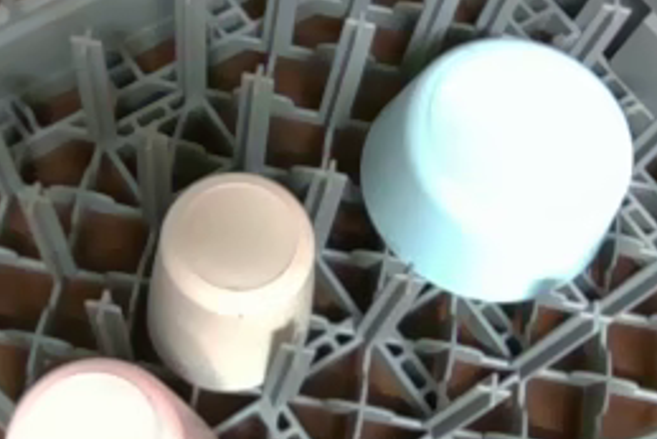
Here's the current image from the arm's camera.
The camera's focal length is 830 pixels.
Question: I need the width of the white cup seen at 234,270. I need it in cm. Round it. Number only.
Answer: 6

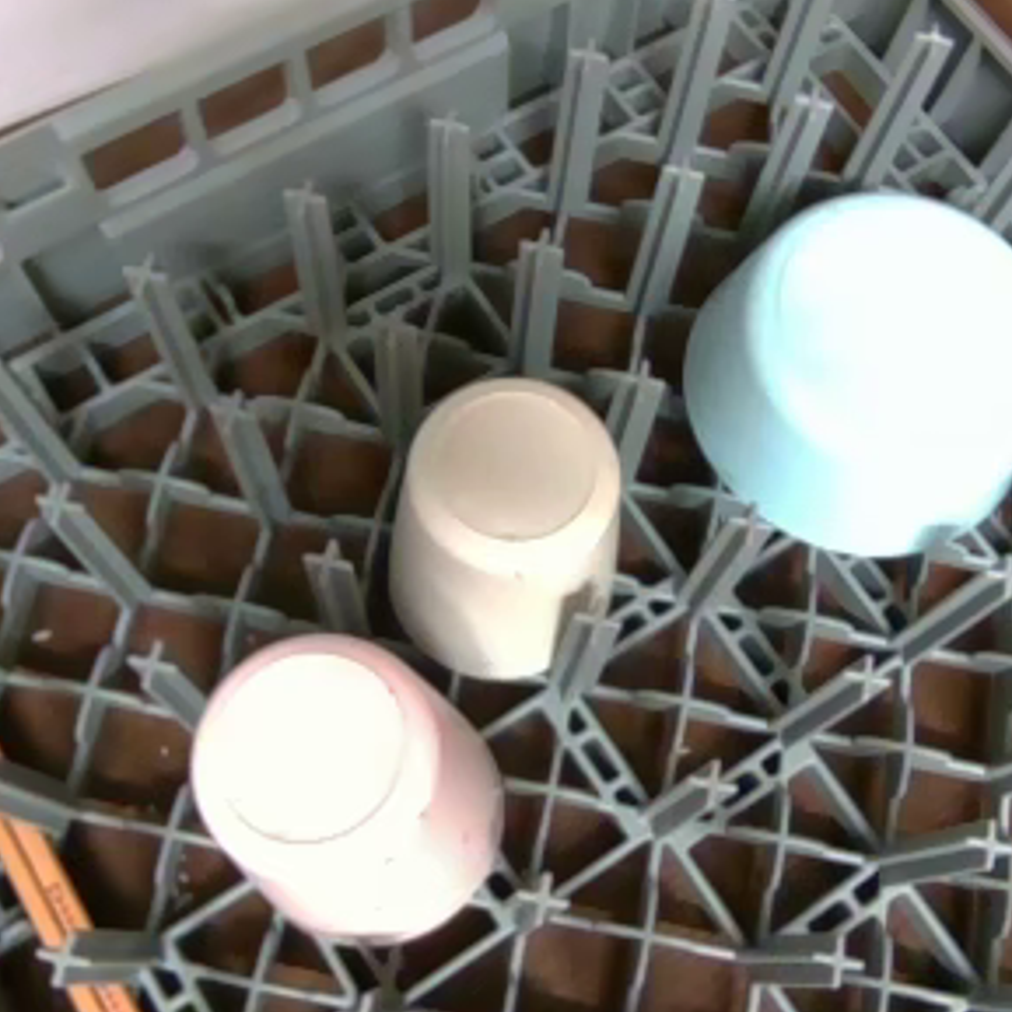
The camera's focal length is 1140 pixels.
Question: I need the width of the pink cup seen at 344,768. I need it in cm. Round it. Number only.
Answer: 6

